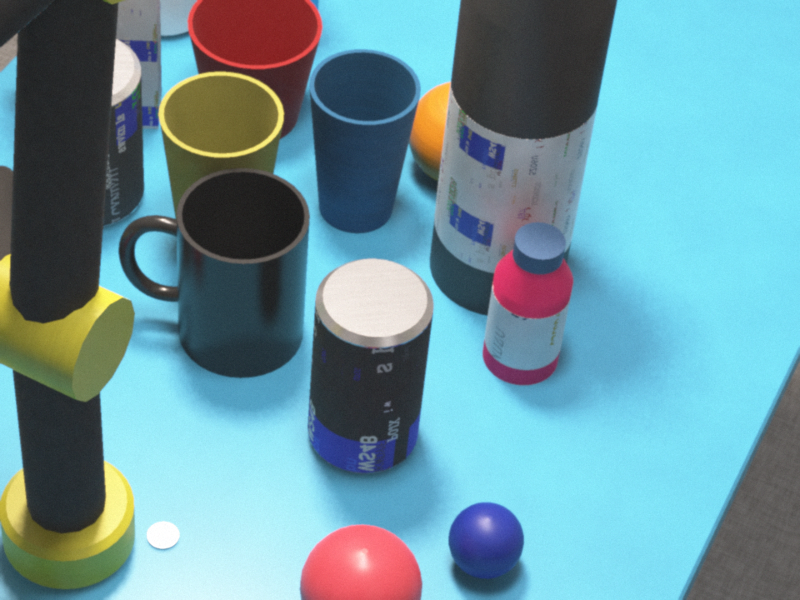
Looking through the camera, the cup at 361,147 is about 1.28 m away.
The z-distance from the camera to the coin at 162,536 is 1.18 m.
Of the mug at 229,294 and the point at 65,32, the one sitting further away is the mug at 229,294.
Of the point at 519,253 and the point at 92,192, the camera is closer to the point at 92,192.
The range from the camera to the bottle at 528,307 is 1.22 m.
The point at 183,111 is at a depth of 1.28 m.
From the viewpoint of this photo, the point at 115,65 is 1.28 m away.
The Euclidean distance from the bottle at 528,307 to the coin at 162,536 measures 0.25 m.
